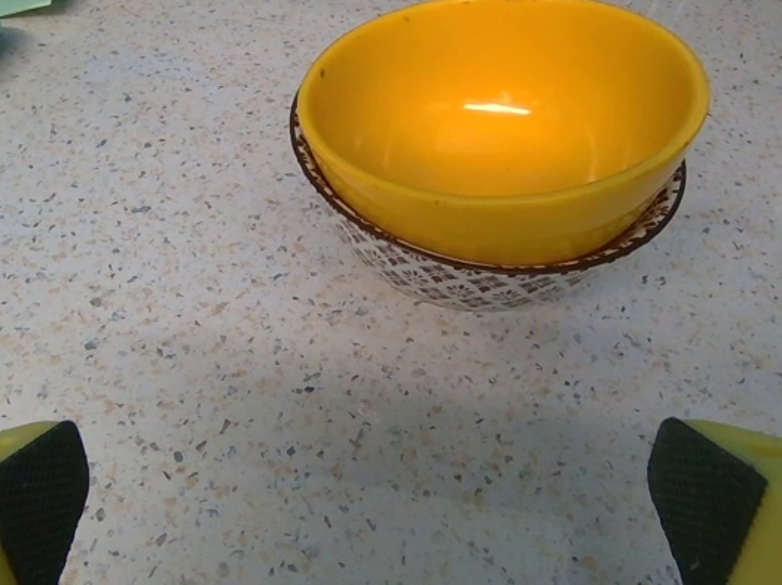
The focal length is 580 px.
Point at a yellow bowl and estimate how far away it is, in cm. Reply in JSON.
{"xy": [506, 118], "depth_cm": 20.3}
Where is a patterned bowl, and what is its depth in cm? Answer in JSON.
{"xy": [476, 278], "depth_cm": 14.6}
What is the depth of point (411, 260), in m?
0.148
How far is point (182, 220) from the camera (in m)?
0.229
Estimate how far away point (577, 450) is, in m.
0.175
